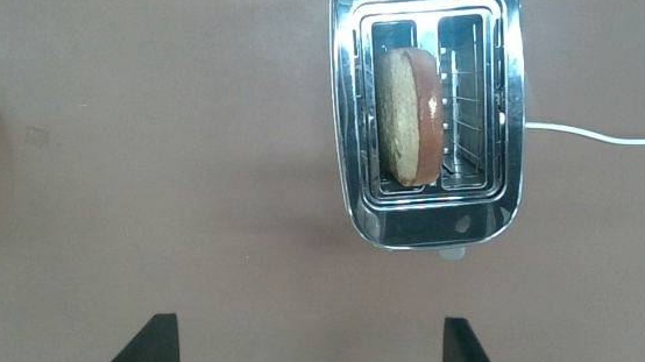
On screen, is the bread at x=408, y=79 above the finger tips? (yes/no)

yes

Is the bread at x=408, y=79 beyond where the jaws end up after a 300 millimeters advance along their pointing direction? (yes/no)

no

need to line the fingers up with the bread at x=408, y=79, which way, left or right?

right

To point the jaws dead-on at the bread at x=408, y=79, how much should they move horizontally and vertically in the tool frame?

58 millimeters right, 101 millimeters up

